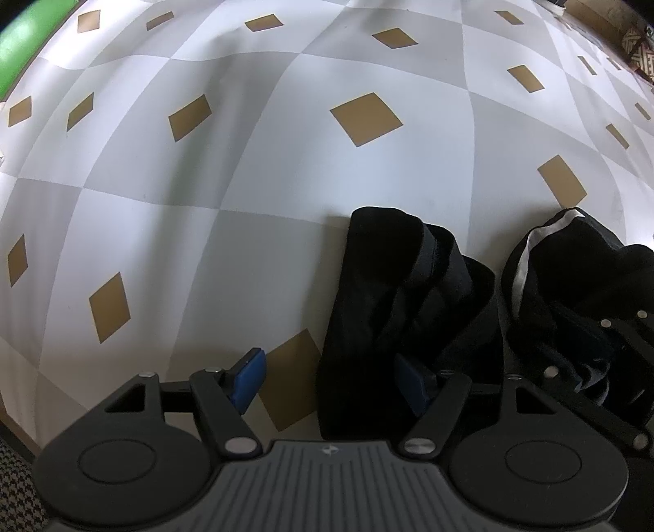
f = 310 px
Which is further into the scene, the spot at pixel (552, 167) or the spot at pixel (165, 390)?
That's the spot at pixel (552, 167).
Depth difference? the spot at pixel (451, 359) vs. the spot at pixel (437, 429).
Roughly 7.8cm.
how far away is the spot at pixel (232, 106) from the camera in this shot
Somewhere near 22.4cm.
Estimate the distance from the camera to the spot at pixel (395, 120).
Looks like 20.0cm.
